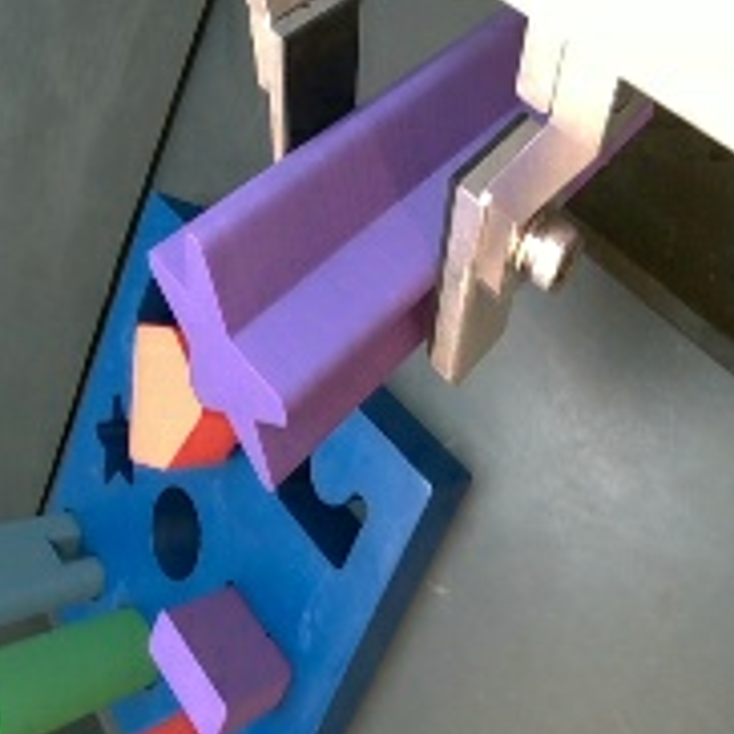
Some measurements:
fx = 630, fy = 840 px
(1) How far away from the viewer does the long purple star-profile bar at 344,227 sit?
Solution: 12.9 centimeters
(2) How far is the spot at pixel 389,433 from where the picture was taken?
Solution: 30.8 centimeters
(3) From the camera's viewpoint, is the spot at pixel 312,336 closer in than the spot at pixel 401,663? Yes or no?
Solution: yes
